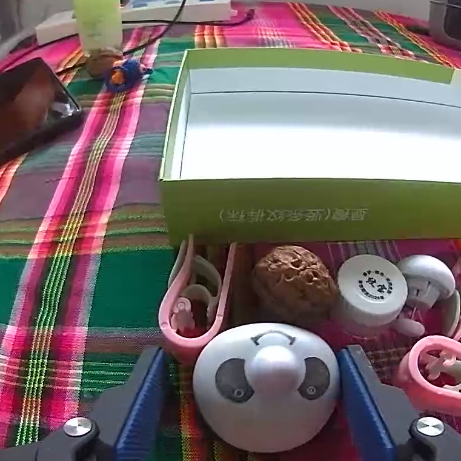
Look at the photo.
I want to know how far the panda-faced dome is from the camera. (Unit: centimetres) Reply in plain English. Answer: The distance from the camera to the panda-faced dome is 9.7 cm.
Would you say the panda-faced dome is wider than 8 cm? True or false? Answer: False.
